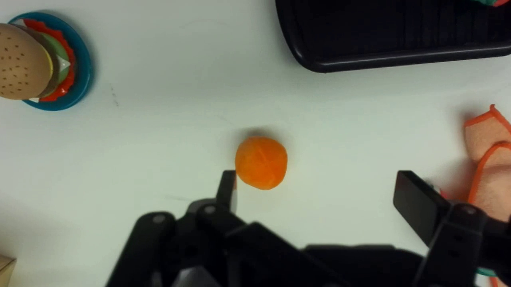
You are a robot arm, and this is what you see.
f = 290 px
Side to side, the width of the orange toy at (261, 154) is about 55 mm.
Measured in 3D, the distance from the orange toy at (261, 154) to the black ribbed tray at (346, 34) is 154 mm.
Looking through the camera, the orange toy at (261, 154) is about 296 mm away.
